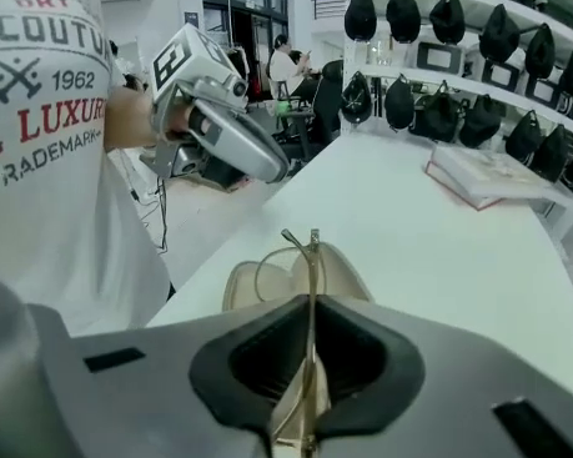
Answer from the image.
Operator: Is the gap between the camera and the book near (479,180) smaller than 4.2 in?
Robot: no
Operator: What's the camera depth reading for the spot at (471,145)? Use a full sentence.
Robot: The spot at (471,145) lies at roughly 22.2 in from the camera.
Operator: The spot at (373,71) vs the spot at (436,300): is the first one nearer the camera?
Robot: no
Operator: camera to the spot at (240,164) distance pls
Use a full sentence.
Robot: From where the picture was taken, the spot at (240,164) is about 6.4 in away.
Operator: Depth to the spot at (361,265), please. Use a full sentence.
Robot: Along the camera's viewing axis, the spot at (361,265) is 9.3 in out.
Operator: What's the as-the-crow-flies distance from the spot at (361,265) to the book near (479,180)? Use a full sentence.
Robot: From the spot at (361,265) to the book near (479,180) it is 11.1 in.
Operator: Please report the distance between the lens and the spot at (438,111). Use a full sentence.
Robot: The range from the camera to the spot at (438,111) is 21.9 in.
